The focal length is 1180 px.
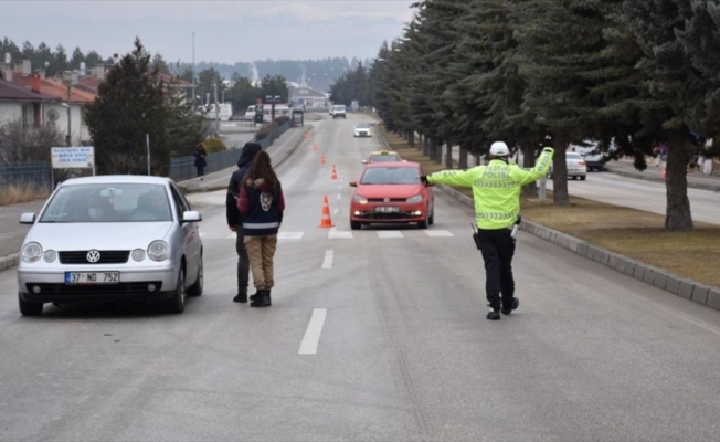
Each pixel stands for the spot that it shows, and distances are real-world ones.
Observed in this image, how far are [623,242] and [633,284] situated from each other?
4.94m

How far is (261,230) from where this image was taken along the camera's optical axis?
44.8 ft

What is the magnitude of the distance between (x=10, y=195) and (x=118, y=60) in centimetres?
1608

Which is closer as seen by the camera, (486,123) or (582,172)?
(486,123)

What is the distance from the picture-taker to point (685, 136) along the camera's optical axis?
77.0ft

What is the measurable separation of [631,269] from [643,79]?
5.96 meters

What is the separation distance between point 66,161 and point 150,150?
12113 millimetres

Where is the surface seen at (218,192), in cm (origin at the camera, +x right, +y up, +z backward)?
(-616, 122, -5147)

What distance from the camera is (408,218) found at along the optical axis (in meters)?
28.1

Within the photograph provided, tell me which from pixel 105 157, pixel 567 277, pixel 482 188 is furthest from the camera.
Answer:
pixel 105 157

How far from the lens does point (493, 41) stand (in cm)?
3741

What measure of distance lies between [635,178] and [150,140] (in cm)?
3230

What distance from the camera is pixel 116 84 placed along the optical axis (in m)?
47.4

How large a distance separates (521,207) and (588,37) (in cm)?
1156

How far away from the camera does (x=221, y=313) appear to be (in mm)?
13336

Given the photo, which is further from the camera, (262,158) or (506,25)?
(506,25)

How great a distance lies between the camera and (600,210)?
3253 centimetres

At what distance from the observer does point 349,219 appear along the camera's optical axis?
31.4 m

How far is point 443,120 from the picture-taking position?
52906mm

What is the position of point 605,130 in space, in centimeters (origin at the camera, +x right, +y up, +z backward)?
(513, 188, -2475)

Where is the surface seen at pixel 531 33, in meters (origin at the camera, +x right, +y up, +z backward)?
(3.70, 4.04, -25.55)

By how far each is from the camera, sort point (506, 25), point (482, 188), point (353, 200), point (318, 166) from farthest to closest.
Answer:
point (318, 166), point (506, 25), point (353, 200), point (482, 188)

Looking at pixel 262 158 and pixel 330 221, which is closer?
pixel 262 158
